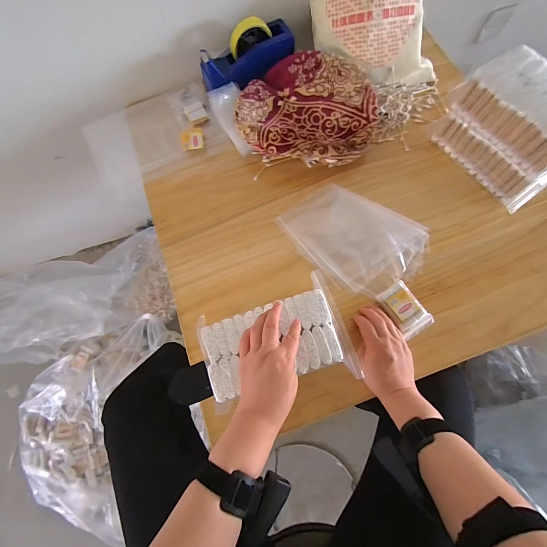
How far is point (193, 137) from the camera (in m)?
0.642
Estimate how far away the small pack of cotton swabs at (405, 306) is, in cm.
51.1
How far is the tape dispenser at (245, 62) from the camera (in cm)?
63.1
